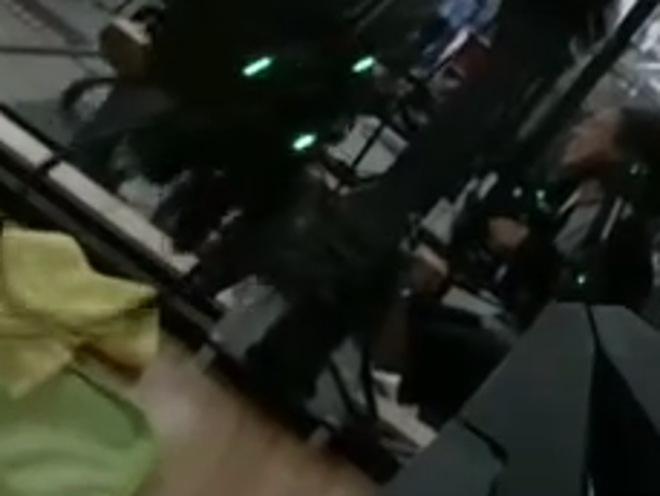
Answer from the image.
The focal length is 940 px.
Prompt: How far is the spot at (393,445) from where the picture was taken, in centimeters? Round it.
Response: Estimated at 77 cm.

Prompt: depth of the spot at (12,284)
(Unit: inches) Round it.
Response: Roughly 24 in.

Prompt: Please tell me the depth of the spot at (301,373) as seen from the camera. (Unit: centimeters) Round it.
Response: Its depth is about 77 cm.

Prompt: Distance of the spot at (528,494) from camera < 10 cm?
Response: Yep

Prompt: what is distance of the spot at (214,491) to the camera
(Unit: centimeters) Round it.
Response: Its depth is about 60 cm.

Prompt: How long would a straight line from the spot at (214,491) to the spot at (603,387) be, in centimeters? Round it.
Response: ~54 cm

